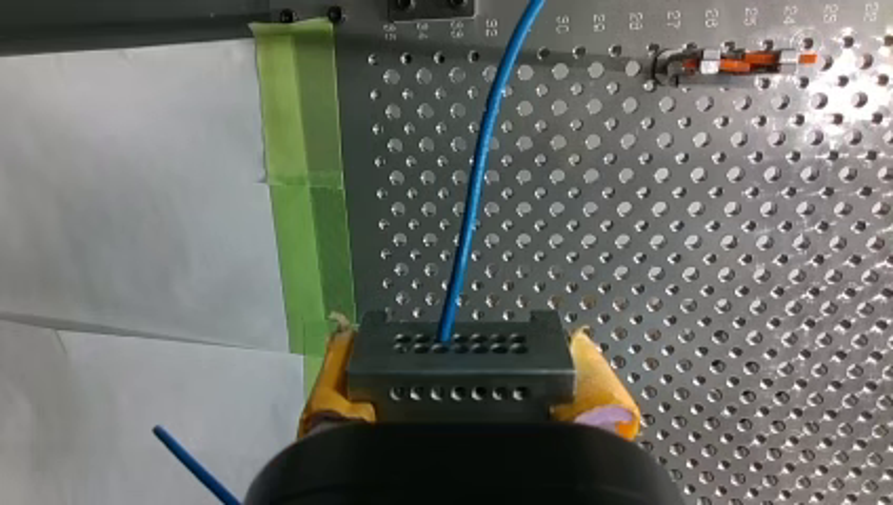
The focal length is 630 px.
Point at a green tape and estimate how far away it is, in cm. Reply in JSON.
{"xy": [295, 47], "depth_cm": 38.4}
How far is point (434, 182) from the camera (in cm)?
39.5
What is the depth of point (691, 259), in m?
0.38
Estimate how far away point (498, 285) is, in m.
0.41
